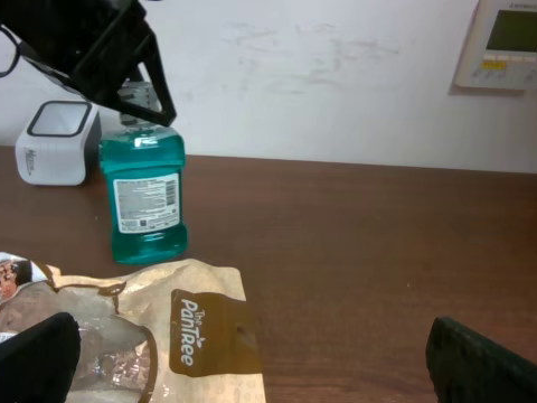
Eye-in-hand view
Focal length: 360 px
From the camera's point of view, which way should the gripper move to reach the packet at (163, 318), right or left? Left.
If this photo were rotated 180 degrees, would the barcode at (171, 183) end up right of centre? Yes.
